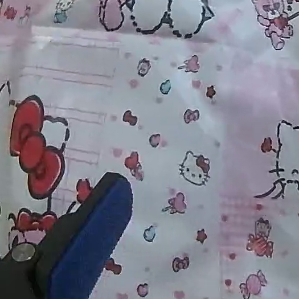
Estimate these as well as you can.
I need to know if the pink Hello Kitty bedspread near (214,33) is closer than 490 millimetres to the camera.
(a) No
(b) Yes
b

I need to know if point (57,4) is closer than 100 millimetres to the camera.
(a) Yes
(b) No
b

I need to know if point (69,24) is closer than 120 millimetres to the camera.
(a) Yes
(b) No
b

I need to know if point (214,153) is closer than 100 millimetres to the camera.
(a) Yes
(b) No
b

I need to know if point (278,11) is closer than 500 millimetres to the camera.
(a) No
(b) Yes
b

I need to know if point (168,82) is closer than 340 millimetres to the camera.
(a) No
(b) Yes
b

